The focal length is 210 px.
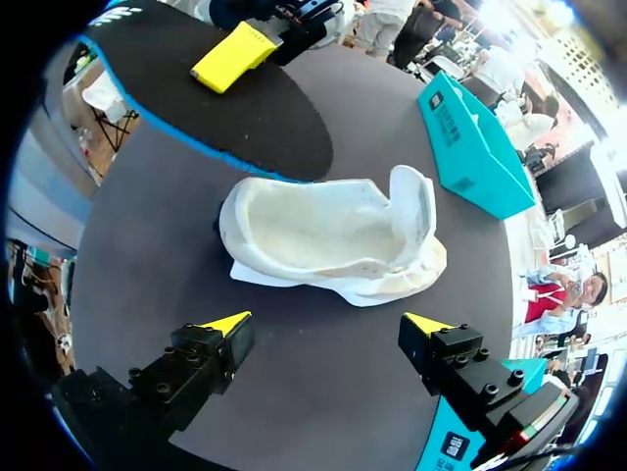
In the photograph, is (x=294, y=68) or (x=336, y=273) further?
(x=294, y=68)

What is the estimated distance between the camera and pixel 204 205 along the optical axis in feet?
0.758

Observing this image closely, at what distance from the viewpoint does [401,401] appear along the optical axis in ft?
0.761

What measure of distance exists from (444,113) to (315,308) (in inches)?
20.40

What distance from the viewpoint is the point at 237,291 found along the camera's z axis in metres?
0.218

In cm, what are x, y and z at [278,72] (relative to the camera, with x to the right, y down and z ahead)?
(-3.3, -11.3, 10.0)

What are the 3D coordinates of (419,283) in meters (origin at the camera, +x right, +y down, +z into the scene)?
(0.115, 0.052, 0.236)

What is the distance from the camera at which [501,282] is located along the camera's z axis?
386mm

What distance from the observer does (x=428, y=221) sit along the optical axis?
121 millimetres

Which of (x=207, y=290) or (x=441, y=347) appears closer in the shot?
(x=441, y=347)

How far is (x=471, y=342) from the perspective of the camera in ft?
0.205

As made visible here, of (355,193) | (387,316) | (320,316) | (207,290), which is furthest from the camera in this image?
(387,316)

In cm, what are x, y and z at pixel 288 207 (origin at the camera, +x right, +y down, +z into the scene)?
(-3.6, -3.1, 18.6)

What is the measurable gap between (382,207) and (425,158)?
313mm

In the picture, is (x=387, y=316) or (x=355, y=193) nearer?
(x=355, y=193)

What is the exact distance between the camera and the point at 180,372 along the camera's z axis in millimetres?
45

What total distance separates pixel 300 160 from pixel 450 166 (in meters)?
0.401

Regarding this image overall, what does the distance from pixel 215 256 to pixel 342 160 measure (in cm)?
23.9

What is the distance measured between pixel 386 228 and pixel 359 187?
4.5 centimetres

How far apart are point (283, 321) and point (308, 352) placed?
0.161ft

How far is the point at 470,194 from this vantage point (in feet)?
1.267

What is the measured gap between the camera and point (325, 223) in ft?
0.655

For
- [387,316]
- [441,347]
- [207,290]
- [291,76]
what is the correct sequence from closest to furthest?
1. [441,347]
2. [207,290]
3. [387,316]
4. [291,76]
